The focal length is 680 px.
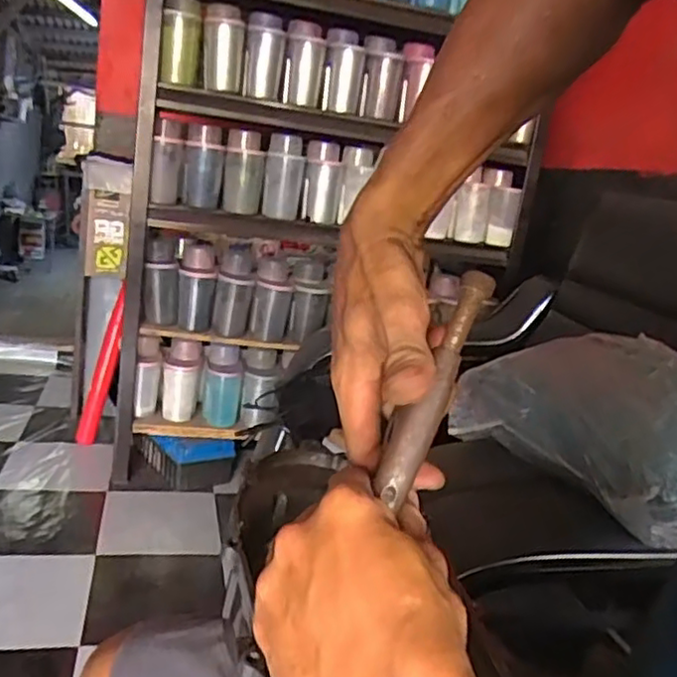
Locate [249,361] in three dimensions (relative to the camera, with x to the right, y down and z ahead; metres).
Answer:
(-0.263, 0.069, 2.014)

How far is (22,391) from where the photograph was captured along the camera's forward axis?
2.44 metres

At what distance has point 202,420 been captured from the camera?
1.92 meters

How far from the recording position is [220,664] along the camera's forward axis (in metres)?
0.46

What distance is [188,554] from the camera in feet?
5.09

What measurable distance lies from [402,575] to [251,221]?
1.58 m

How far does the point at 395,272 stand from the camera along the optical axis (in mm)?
365

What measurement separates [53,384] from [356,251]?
2.43m

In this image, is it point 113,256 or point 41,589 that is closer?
point 41,589

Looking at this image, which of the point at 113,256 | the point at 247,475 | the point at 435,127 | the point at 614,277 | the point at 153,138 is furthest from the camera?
the point at 113,256

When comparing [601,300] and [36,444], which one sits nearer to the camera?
[601,300]

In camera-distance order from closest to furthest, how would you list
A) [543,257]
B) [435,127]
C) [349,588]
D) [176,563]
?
[349,588] < [435,127] < [176,563] < [543,257]

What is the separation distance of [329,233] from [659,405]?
4.039ft

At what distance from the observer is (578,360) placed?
901 millimetres

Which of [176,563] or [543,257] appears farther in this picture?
[543,257]

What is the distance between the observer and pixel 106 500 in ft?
5.72

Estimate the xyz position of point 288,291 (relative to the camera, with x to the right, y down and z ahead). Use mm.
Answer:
(-136, -128, 1845)

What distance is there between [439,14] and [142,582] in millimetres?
1532

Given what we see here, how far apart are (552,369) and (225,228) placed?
113.0cm

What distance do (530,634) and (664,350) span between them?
1.456ft

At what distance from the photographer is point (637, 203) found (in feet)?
4.37

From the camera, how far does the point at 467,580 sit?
66.6cm

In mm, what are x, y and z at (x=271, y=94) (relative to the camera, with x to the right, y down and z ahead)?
(-171, -623, 1738)
